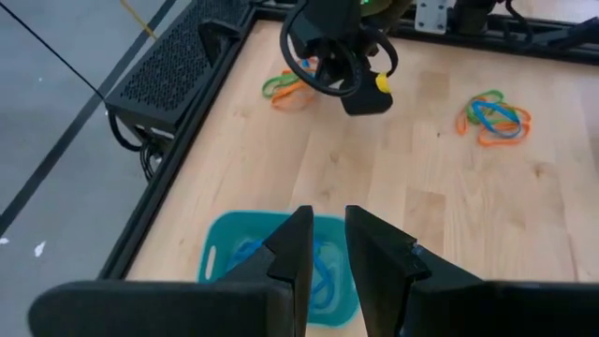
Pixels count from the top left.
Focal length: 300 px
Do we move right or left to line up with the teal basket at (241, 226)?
left
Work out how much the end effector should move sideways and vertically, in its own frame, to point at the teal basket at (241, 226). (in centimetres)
7.7 to the left, then 11.6 down
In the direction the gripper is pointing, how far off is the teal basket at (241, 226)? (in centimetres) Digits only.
19.8
